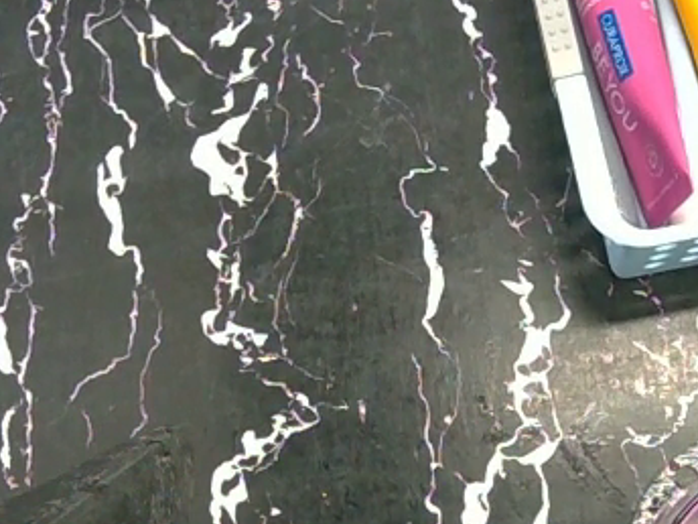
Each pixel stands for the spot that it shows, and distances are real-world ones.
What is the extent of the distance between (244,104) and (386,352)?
0.14 m

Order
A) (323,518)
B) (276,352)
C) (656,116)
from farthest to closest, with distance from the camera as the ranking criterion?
(276,352)
(323,518)
(656,116)

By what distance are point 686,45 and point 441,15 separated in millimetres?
112

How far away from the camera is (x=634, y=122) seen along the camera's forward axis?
1.158 feet

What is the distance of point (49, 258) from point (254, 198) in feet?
0.33

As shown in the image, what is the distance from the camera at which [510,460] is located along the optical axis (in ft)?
1.16

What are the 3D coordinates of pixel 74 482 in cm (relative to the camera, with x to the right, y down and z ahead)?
(-3.6, 2.9, 11.9)

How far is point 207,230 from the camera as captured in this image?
411mm

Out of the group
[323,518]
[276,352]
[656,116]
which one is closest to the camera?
[656,116]

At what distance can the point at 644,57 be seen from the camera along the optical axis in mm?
351

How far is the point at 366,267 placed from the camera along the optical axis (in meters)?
0.39

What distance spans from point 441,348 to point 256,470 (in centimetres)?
9.5

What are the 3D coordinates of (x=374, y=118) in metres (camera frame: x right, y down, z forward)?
(0.013, -0.064, 0.408)

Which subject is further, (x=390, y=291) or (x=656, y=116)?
(x=390, y=291)

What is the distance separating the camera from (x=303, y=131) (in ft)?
1.36

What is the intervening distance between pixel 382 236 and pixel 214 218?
0.08 metres

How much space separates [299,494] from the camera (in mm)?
370

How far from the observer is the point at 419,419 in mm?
368

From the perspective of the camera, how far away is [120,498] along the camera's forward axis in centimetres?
12.2

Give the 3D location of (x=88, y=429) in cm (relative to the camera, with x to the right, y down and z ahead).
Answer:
(-11.4, 7.5, 39.9)

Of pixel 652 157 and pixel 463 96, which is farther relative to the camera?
pixel 463 96

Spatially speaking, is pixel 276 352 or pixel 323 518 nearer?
pixel 323 518

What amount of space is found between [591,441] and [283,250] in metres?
0.16
